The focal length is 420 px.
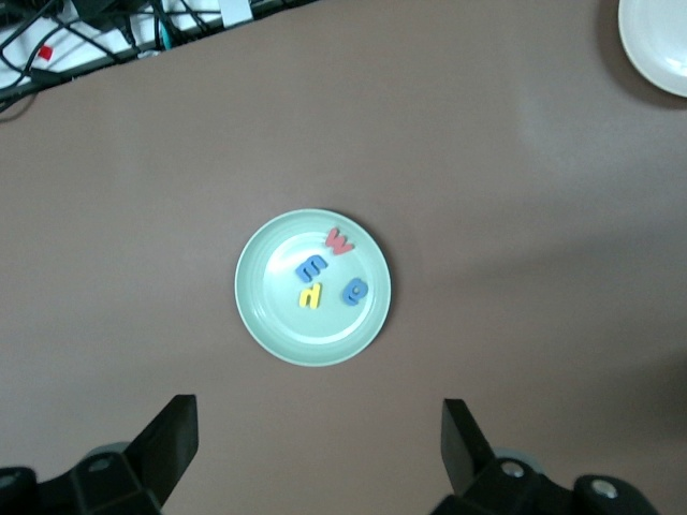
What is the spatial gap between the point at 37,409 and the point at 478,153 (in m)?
0.730

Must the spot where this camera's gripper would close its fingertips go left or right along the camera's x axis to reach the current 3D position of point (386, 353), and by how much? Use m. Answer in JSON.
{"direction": "right", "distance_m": 0.063}

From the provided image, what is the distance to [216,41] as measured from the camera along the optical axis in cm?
53.7

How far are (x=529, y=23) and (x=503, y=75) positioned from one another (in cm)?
6.6

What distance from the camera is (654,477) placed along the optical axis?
1.708ft

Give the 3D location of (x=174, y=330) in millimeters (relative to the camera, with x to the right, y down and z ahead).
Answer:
(-242, 97, 582)

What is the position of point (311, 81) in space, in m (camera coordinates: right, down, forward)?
(-0.044, -0.230, 0.526)

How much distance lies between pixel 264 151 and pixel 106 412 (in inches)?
17.57

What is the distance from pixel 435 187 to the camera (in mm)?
519

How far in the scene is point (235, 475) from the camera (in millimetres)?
592

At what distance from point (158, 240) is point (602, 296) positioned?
22.92 inches

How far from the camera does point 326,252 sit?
1.771ft

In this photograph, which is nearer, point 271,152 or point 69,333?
point 271,152

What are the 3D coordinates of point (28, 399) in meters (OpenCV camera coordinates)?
(-0.480, 0.208, 0.622)

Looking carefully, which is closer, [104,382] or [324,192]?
[324,192]

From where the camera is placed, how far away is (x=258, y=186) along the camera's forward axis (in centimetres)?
54.7

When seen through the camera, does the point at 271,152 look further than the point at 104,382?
No

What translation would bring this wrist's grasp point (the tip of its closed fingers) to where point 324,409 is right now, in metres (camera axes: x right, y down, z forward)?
(-0.020, 0.138, 0.402)

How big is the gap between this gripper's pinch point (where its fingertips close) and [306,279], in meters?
0.382

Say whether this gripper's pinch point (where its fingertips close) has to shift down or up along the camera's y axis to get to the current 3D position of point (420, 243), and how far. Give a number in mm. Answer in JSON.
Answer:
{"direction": "up", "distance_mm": 86}

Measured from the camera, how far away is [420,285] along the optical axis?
0.533m

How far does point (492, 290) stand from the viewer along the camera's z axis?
523 mm

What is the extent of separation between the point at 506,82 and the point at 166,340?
1.838ft

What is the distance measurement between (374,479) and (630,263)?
0.431 m

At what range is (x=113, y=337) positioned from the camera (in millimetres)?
595
